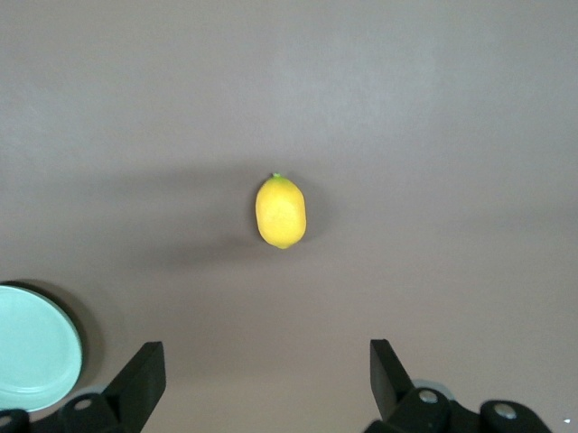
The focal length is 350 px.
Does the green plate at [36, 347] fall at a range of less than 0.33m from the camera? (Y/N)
N
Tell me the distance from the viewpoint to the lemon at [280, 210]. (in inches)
Depth: 16in.
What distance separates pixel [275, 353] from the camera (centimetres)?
Roughly 51cm.
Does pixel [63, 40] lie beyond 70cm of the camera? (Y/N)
N
